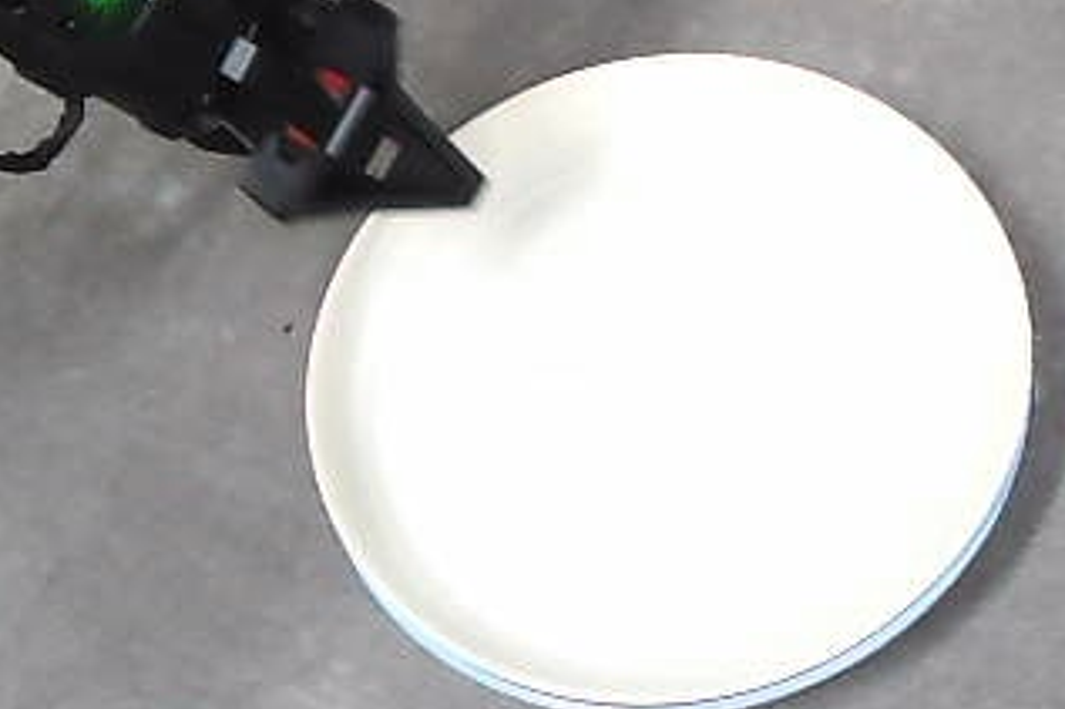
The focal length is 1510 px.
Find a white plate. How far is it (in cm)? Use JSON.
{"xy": [666, 421], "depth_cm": 44.5}
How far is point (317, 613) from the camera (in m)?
0.446
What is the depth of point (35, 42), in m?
0.387
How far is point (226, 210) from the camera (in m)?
0.524
